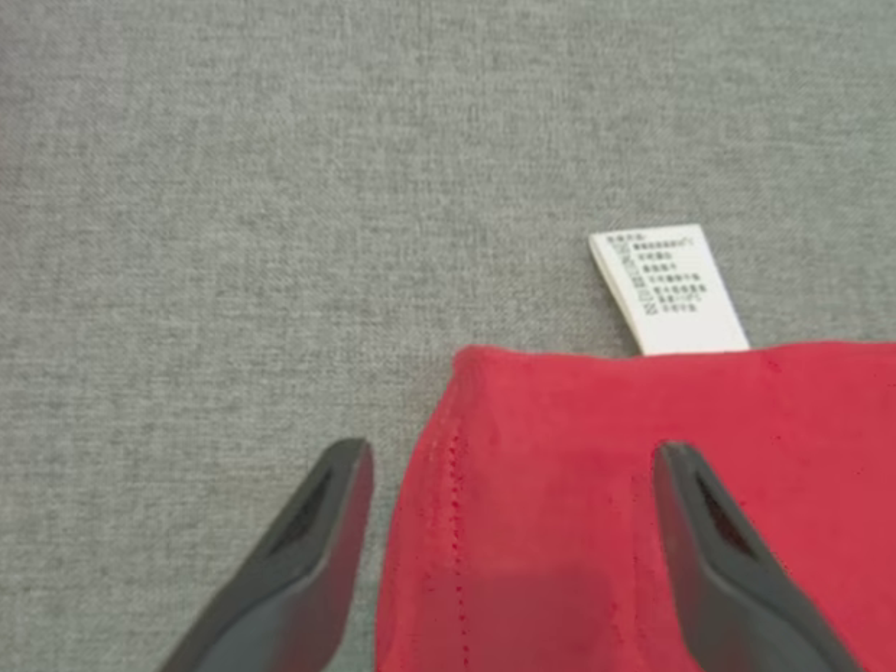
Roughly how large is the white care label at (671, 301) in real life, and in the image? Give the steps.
Real size ≈ 2.8 cm
Edge pixels: (641, 228), (693, 352)
Size in pixels = √((693 − 641)² + (352 − 228)²) = 134 px
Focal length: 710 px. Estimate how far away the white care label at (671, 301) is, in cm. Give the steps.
Distance = focal length × real size / size in pixels = 710 × 2.8 / 134 = 14.8 cm
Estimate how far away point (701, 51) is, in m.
0.164
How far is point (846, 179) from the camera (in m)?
0.158
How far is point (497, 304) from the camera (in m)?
0.142
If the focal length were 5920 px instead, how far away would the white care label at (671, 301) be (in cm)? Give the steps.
Distance = focal length × real size / size in pixels = 5920 × 2.8 / 134 = 123.7 cm
